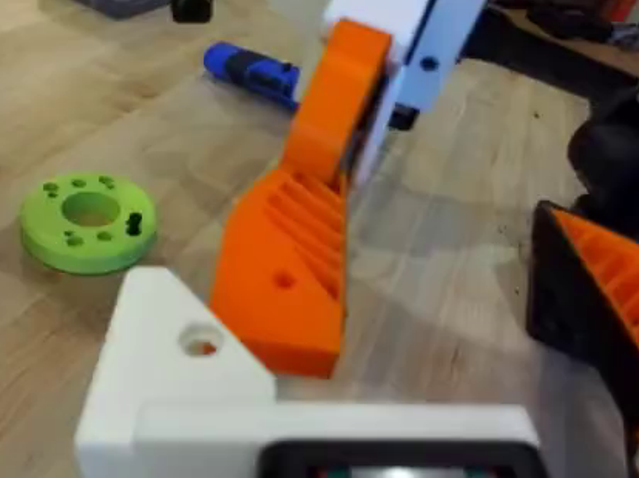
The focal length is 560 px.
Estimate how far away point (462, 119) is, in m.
0.700
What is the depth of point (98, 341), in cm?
32.6
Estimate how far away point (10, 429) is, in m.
0.275
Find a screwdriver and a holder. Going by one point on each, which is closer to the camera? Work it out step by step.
Screwdriver: at (252, 73), depth ≈ 59.5 cm
Holder: at (189, 358), depth ≈ 10.5 cm
Comparison: 10.5 < 59.5
Closer: holder
